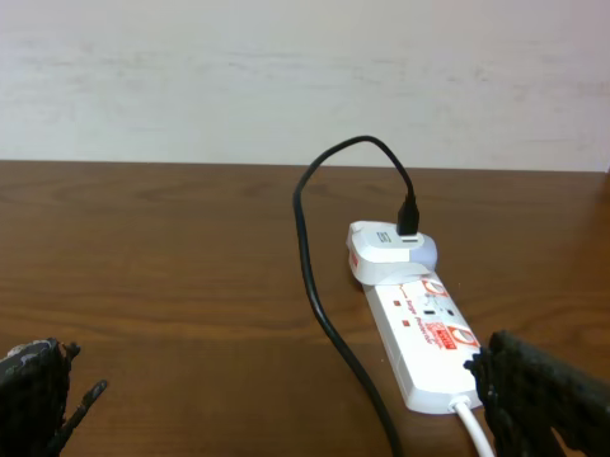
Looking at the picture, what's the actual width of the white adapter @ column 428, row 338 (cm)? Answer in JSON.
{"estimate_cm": 6.2}
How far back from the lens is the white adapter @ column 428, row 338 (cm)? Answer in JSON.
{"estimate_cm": 28.8}
